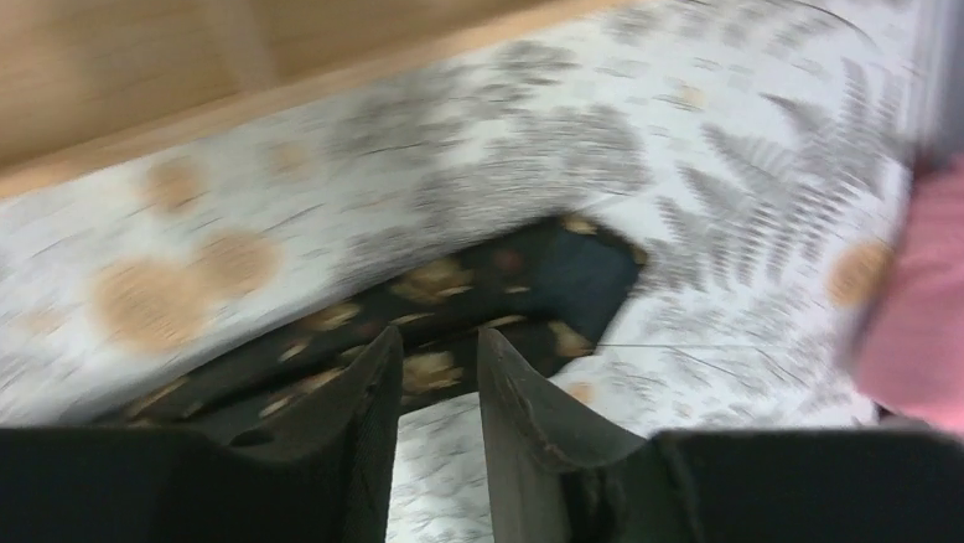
Can you tell me the distance from the gripper's fingers to the wooden tray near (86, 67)?
The gap from the gripper tips to the wooden tray is around 15.6 cm.
Can you tell me the distance from the gripper's fingers to the fabric near (911, 352)?
The gap from the gripper tips to the fabric near (911, 352) is around 27.8 cm.
